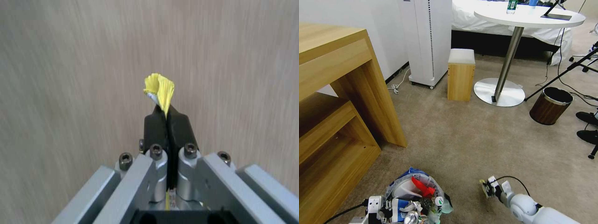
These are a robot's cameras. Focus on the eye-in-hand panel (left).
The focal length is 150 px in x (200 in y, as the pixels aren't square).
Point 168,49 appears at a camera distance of 25.7 centimeters.
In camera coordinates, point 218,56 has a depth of 25.0 centimeters.
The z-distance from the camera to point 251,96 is 23.8 centimeters.
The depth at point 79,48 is 26.4 centimeters.
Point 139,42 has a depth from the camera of 26.3 centimeters.
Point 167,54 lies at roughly 25.5 centimeters from the camera.
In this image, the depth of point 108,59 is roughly 25.5 centimeters.
